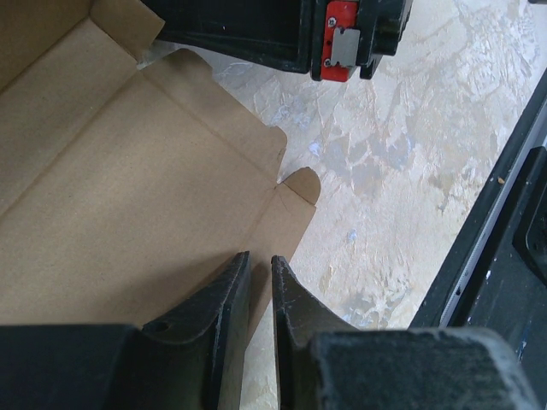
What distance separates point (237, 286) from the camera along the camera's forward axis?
4.11 inches

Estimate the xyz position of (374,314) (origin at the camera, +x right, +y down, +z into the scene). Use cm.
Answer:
(5.6, 6.2, 19.3)

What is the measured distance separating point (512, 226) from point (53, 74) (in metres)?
0.333

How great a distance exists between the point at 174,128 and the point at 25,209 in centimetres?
6.4

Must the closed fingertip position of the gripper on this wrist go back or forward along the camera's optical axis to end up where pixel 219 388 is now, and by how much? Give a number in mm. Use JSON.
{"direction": "back", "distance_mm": 77}

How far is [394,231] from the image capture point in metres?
0.210

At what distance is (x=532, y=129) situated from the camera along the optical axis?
342mm

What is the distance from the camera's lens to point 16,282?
0.368ft

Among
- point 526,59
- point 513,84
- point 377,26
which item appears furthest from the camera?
point 526,59

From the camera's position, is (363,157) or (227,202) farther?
(363,157)

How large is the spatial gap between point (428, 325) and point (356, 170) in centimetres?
11.4

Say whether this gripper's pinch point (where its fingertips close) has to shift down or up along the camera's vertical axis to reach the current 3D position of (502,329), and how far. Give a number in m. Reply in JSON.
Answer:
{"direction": "down", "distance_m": 0.068}

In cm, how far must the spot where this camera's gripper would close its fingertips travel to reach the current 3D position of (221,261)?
1.8

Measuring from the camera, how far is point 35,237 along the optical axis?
4.57 inches

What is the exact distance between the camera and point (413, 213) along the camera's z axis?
222 millimetres

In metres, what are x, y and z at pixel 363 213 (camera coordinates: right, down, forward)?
(0.050, 0.003, 0.198)

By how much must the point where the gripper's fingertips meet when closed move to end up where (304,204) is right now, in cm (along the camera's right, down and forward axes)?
(2.2, -2.6, 2.9)

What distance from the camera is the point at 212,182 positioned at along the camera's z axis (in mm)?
153

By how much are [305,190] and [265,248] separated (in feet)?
0.127

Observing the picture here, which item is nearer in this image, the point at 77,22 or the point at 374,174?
the point at 77,22

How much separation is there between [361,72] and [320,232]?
0.322 feet

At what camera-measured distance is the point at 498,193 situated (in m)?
0.292

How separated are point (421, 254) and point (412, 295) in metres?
0.029

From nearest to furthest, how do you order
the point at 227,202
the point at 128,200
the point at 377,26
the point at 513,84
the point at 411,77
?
the point at 377,26, the point at 128,200, the point at 227,202, the point at 411,77, the point at 513,84

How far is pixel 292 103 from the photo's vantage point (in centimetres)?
18.2

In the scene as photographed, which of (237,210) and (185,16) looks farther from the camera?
(237,210)

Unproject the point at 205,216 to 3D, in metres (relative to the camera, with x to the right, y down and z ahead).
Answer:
(-0.033, 0.004, 0.150)
